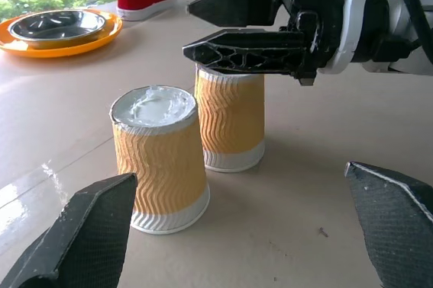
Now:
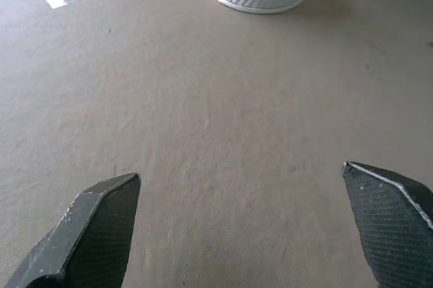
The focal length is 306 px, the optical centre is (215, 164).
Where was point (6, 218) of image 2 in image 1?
out of view
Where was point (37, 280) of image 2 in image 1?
on the gripper
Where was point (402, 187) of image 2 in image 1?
on the gripper
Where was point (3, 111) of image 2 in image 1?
out of view
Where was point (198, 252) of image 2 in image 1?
out of view
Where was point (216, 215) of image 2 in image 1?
out of view
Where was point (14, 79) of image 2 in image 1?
out of view
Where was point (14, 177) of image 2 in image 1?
out of view
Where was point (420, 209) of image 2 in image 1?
on the gripper
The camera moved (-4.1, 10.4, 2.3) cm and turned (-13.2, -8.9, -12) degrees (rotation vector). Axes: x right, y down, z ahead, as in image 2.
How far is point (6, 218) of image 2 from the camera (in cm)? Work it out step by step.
In image 1: out of view, so can't triangulate
Estimated depth: about 10.8 cm
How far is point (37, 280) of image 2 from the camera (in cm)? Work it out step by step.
In image 1: it moves with the camera, so can't triangulate
Estimated depth: about 5.5 cm
